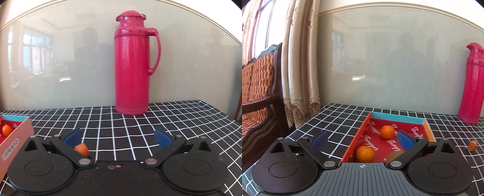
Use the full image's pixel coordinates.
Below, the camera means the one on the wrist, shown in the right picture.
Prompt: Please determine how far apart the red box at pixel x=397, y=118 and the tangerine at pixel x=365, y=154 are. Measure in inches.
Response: That's roughly 6.4 inches.

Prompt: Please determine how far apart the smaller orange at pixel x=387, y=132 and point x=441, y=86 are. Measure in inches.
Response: That's roughly 15.6 inches.

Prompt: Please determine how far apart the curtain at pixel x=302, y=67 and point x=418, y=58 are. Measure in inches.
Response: That's roughly 22.9 inches.

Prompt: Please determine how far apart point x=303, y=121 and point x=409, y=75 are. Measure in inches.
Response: That's roughly 23.4 inches.

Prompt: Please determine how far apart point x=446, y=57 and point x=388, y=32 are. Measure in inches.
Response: That's roughly 12.2 inches.

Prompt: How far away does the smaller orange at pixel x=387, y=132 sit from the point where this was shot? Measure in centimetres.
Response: 28.7 centimetres.

